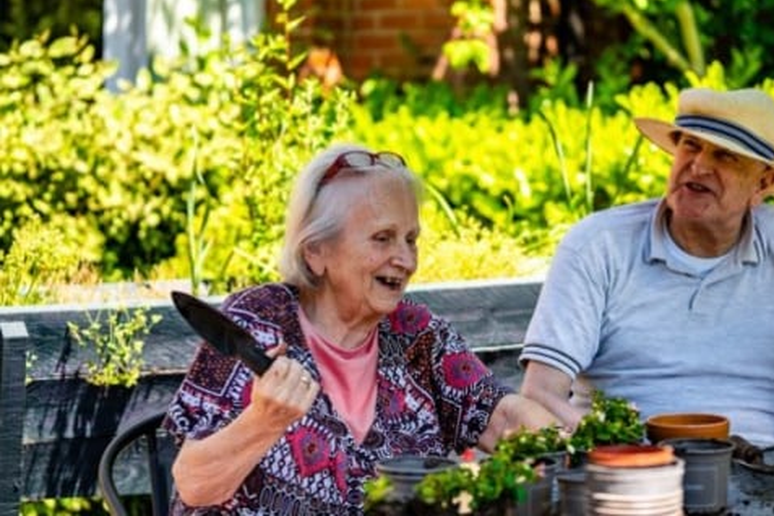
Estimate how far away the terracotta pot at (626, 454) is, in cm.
331.3
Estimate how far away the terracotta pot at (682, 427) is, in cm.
385.8
